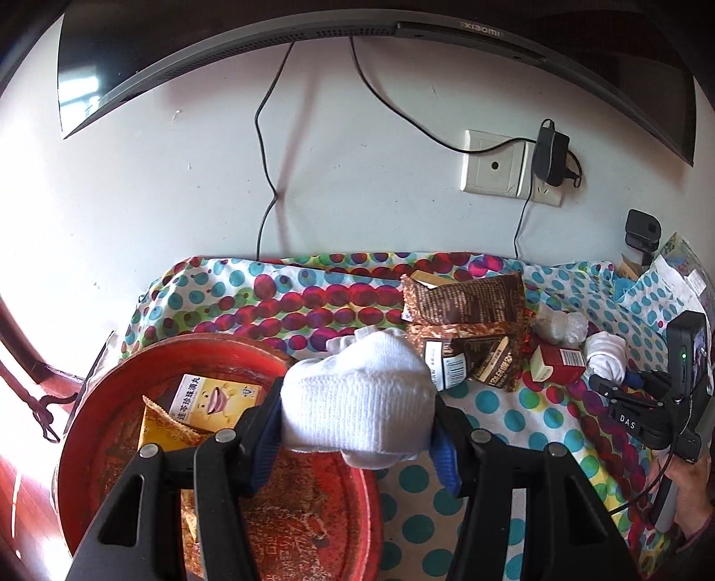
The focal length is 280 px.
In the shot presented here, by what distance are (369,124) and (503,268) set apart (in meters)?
0.276

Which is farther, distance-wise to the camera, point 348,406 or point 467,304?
point 467,304

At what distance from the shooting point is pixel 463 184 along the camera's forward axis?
312mm

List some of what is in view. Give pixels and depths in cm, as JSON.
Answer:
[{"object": "red tray", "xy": [309, 505], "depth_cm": 16.9}, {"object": "red carton", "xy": [561, 364], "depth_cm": 21.8}, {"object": "yellow box", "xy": [215, 400], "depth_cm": 20.6}, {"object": "orange packet", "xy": [166, 429], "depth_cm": 17.7}, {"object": "rolled white sock", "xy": [362, 398], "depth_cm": 8.1}, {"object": "dotted cloth", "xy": [514, 416], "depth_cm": 21.5}]

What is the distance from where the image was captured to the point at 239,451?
67mm

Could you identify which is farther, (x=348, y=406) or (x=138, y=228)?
(x=138, y=228)

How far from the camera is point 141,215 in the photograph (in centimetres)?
33.4

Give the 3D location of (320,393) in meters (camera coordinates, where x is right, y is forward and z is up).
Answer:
(-0.010, 0.085, -0.028)

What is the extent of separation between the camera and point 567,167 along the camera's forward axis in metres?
0.265

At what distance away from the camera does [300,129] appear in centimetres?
27.5

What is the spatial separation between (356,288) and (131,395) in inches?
12.10

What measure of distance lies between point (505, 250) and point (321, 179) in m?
0.295

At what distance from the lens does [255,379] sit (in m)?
0.259

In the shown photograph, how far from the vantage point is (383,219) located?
1.170 ft

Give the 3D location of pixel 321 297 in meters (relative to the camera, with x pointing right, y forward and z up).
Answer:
(-0.039, 0.344, 0.013)

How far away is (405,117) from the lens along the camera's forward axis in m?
0.260

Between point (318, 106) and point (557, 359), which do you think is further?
point (318, 106)

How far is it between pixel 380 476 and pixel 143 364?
0.270 meters
